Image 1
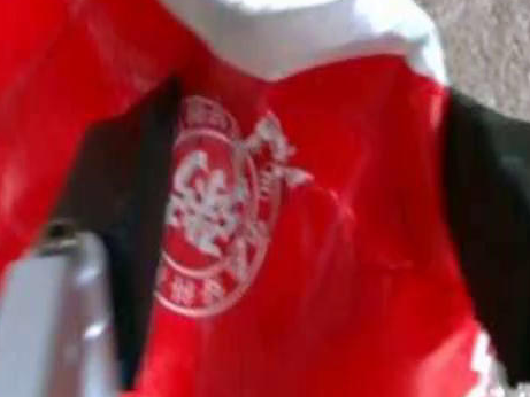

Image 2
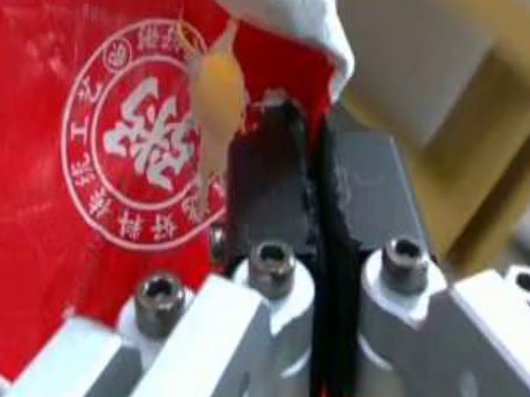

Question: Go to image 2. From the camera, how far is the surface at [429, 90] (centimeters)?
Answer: 151.4 cm.

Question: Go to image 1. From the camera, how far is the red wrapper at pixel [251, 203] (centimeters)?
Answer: 13.4 cm.

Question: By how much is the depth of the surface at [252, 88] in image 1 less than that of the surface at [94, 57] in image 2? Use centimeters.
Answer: 4.1 cm.

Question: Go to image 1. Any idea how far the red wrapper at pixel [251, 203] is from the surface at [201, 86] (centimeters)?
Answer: 2.4 cm.

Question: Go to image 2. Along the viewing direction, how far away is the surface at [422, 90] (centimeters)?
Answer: 151.6 cm.

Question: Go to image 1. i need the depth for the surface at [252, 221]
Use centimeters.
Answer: 13.4 cm.

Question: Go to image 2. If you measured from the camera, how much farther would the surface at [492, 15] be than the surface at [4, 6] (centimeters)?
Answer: 98.2 cm.

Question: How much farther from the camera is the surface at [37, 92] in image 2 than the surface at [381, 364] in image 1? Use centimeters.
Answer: 4.9 cm.

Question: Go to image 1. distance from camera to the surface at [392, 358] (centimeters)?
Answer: 12.8 cm.

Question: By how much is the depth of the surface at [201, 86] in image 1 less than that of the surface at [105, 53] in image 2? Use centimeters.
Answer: 4.1 cm.

